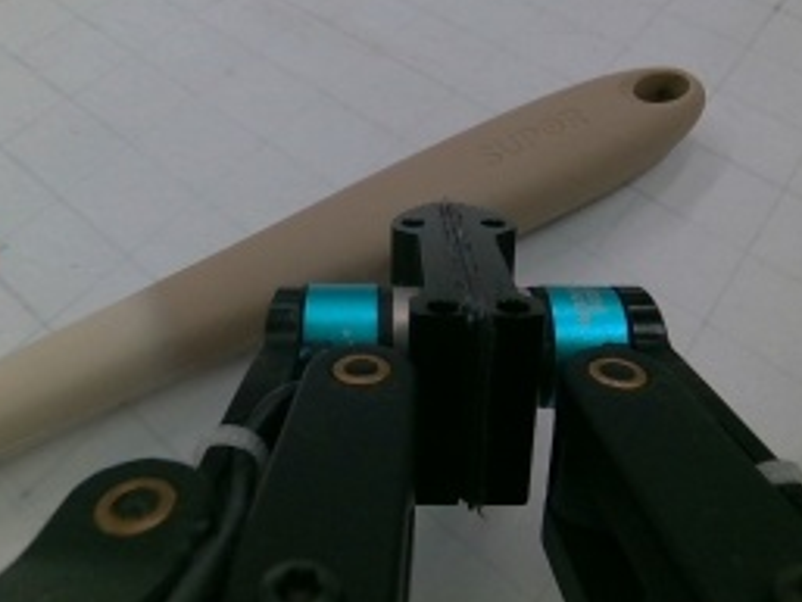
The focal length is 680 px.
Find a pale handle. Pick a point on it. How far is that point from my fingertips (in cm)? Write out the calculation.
Where the fingertips would meet: pixel (438, 275), depth ~ 11.4 cm
Pale handle: pixel (553, 154), depth ~ 11.4 cm
Forward = object depth - fingertip depth = 11.4 - 11.4 = 0.0 cm
Right of the fingertips ~ 1.9 cm
Down from the fingertips ~ -2.0 cm
Distance = sqrt(forward**2 + right**2 + down**2) = sqrt(0.0**2 + 1.9**2 + (-2.0)**2) = 2.8 cm
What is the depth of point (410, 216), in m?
0.09
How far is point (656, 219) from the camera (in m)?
0.14
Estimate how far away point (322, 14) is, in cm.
17.7
